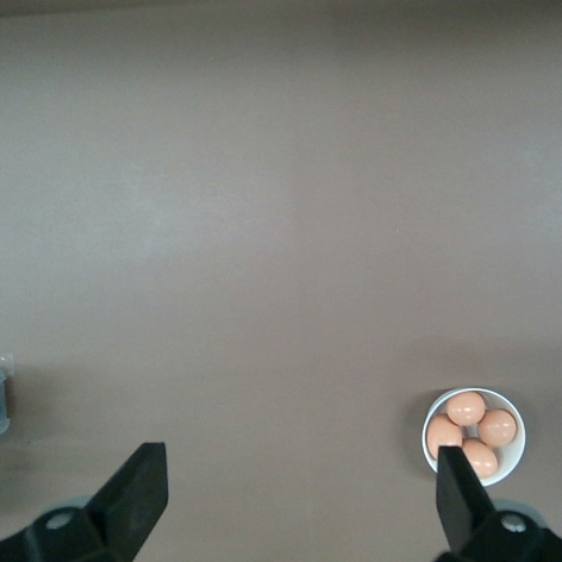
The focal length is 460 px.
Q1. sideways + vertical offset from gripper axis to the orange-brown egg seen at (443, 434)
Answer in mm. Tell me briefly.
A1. Move the gripper 137 mm right and 150 mm down.

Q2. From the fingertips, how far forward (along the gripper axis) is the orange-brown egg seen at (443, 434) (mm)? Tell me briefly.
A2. Approx. 349 mm.

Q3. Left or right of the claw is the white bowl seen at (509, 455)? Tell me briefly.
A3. For the white bowl, it's right.

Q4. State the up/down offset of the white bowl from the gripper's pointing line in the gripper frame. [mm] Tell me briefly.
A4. Moving 176 mm down aligns it.

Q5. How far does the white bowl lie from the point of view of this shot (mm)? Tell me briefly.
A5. Roughly 531 mm.

